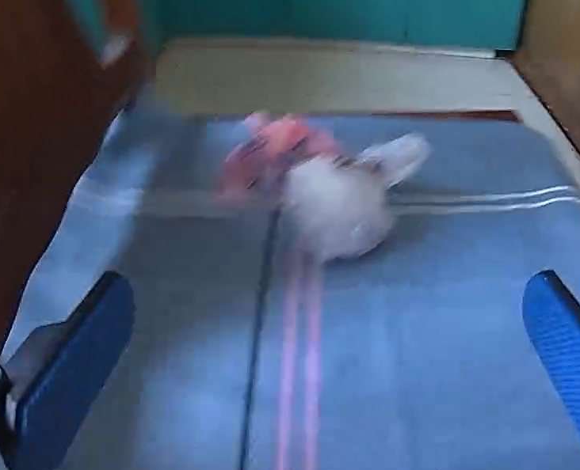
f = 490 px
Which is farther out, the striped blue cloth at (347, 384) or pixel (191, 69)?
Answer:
pixel (191, 69)
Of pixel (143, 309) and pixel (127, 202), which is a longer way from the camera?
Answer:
pixel (127, 202)
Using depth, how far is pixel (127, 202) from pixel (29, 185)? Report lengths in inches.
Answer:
5.3
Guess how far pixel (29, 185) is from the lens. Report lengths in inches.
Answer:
10.0
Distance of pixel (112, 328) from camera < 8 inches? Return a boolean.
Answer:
true
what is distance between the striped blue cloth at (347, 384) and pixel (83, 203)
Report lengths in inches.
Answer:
10.2
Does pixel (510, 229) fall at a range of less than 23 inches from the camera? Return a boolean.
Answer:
true
